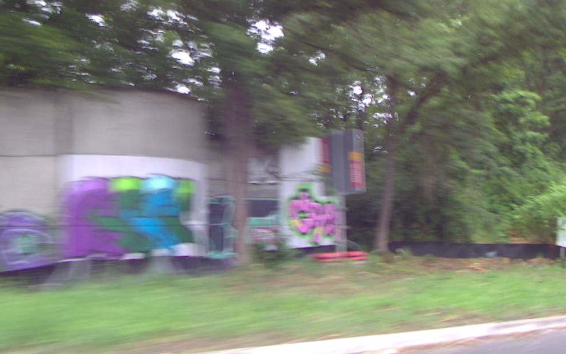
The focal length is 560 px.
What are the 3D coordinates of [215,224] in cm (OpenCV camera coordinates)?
(-232, 156, 1920)

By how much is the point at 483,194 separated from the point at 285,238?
1235 centimetres

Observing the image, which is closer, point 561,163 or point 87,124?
point 87,124

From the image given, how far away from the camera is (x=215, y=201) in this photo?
63.1 feet

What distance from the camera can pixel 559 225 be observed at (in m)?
23.5

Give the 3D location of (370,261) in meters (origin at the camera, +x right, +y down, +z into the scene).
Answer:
(2.24, 2.17, 15.63)

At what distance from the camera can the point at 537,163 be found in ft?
95.4

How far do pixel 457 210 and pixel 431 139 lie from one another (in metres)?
2.78

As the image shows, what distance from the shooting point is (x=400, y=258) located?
59.4ft

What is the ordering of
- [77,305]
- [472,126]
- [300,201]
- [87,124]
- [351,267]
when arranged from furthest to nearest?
[300,201] > [472,126] > [351,267] > [87,124] > [77,305]

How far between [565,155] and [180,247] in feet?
94.4

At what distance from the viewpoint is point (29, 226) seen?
38.2 feet

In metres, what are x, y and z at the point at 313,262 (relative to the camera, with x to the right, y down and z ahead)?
(0.68, 1.97, 13.74)

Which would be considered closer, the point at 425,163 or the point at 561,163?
the point at 425,163

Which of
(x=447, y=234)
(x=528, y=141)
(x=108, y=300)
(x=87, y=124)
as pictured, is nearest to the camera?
(x=108, y=300)

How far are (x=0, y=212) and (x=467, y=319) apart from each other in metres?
9.30

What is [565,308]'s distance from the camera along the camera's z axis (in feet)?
32.4

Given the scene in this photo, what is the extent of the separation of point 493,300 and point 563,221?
15.3 m

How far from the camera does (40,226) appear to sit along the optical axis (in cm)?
1168

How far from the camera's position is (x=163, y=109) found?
12.7 m

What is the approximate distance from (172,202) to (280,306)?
218 inches

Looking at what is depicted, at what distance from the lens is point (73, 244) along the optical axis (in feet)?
38.2

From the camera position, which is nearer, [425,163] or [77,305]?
[77,305]
